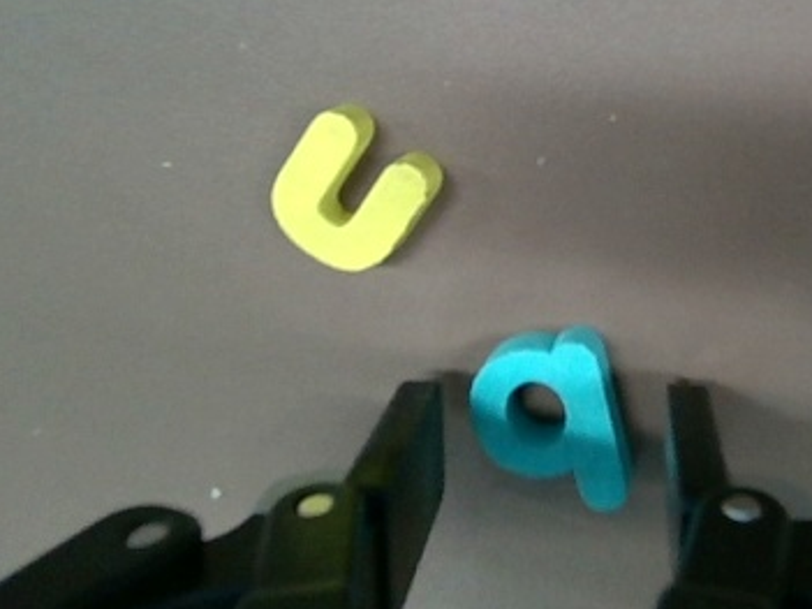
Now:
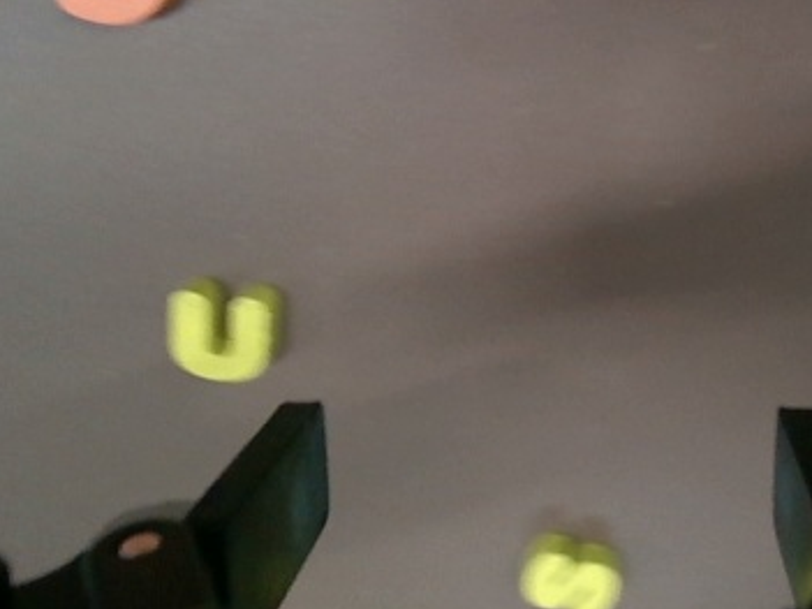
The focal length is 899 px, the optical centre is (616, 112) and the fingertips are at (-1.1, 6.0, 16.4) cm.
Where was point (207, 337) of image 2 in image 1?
[328, 190]
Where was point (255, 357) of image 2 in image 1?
[374, 246]
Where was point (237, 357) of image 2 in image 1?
[350, 235]
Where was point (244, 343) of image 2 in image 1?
[368, 221]
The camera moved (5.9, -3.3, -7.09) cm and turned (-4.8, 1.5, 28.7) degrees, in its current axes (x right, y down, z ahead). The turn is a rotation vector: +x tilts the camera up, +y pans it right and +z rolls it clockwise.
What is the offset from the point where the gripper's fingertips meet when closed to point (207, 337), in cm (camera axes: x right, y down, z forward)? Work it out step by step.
Match in image 1: (328, 190)
Lens distortion: small
Without the rotation = (328, 190) rotated by (4.8, -1.5, -28.7) degrees = (360, 252)
Shift in x = 360 - 207 = 153 px
Pixels from centre = 360 - 616 = -256 px
Depth = (focal length * move right - pixels from centre * move ahead) / shift = (899 * 5.9 - (-256) * (-7.09)) / 153 = (5304.1 - 1815.04) / 153 = 3489.06 / 153 = 22.8 cm
Right of the camera = (x - centre x) * depth / focal length = (207 - 616) * 22.8 / 899 = -10.4 cm
Down from the camera = (y - centre y) * depth / focal length = (337 - 112) * 22.8 / 899 = 5.7 cm
Offset = (right, down, depth) - fingertips = (-10.4, 5.7, 22.8) - (-1.1, 6.0, 16.4) = (-9.3, -0.3, 6.4) cm
Is that point where the fingertips would close? no
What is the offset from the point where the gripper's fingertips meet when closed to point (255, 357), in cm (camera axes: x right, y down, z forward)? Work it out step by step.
Match in image 1: (374, 246)
Lens distortion: small
Without the rotation = (374, 246) rotated by (4.8, -1.5, -28.7) degrees = (428, 278)
Shift in x = 428 - 255 = 173 px
Pixels from centre = 428 - 616 = -188 px
Depth = (focal length * move right - pixels from centre * move ahead) / shift = (899 * 5.9 - (-188) * (-7.09)) / 173 = (5304.1 - 1332.92) / 173 = 3971.18 / 173 = 23.0 cm
Right of the camera = (x - centre x) * depth / focal length = (255 - 616) * 23.0 / 899 = -9.2 cm
Down from the camera = (y - centre y) * depth / focal length = (357 - 112) * 23.0 / 899 = 6.3 cm
Offset = (right, down, depth) - fingertips = (-9.2, 6.3, 23.0) - (-1.1, 6.0, 16.4) = (-8.1, 0.3, 6.6) cm
Is that point where the fingertips would close? no
